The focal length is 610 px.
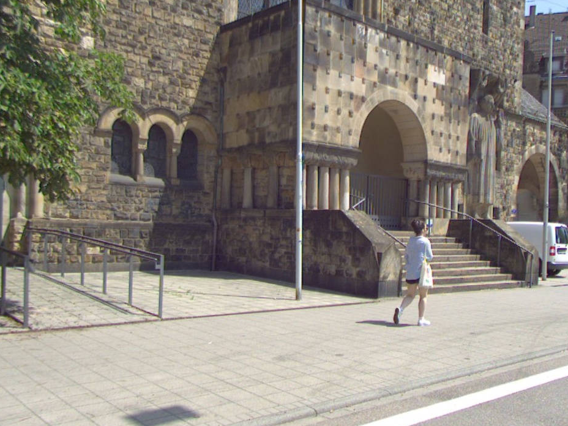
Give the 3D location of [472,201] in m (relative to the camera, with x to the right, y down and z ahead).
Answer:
(8.14, -0.47, 26.40)

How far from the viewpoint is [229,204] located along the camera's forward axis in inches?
691

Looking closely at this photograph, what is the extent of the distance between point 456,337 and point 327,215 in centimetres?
601

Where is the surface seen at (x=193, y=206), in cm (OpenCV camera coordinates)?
(-254, -17, 1707)

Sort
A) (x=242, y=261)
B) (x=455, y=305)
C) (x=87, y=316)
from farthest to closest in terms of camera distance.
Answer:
(x=242, y=261) → (x=455, y=305) → (x=87, y=316)

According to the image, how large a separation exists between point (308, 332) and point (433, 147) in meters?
11.3

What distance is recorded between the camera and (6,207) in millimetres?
14181

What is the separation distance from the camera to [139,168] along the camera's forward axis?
1607 cm

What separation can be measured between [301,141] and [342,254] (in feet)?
9.68

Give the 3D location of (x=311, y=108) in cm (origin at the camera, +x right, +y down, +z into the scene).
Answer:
(69, -247, 1510)

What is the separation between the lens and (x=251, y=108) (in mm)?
16435

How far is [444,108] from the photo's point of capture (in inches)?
738

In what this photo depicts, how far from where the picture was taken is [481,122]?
86.4 ft

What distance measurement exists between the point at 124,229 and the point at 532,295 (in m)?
10.1

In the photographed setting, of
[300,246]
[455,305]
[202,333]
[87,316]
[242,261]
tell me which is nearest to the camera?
[202,333]

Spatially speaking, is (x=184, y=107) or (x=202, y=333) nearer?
(x=202, y=333)

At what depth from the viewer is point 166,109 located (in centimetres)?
1639

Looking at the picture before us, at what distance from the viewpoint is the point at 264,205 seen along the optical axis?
16590 mm

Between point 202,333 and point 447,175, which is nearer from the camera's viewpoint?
point 202,333

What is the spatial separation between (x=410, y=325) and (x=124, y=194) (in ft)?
29.4

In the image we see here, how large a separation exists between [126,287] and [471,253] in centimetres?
1026

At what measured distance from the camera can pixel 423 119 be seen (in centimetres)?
1804
